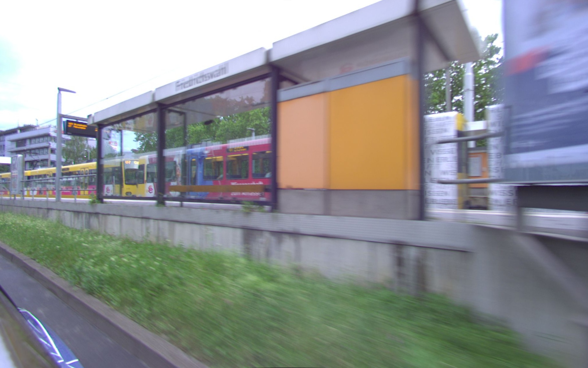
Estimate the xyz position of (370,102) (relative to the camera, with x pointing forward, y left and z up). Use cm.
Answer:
(390, -103, 100)

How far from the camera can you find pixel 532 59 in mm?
2202

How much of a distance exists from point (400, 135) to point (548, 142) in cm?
165

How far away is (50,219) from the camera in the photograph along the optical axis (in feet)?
37.4

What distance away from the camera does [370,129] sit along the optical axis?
390cm

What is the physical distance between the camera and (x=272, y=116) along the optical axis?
4.96 metres

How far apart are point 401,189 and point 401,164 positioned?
29 centimetres

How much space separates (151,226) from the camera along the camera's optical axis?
7.19 meters

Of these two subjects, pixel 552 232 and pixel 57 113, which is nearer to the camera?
pixel 552 232

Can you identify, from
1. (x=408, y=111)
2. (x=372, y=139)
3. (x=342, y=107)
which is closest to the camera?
(x=408, y=111)

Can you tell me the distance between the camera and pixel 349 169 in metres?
4.05

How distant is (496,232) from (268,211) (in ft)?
10.0

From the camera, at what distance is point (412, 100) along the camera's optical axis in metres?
3.61

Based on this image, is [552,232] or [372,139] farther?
[372,139]

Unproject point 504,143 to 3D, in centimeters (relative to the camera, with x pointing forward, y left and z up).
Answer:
(241, -170, 30)

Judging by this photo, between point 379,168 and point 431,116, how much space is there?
2.71 feet

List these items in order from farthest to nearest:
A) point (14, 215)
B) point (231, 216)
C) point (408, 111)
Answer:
point (14, 215) > point (231, 216) > point (408, 111)

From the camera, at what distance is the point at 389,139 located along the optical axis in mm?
3735

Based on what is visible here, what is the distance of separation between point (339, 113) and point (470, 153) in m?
1.65

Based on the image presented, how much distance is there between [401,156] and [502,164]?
1306mm

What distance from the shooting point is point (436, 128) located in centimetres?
336

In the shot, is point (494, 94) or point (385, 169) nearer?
point (494, 94)

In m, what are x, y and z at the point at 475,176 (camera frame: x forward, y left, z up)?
(3.25, -1.98, 0.07)
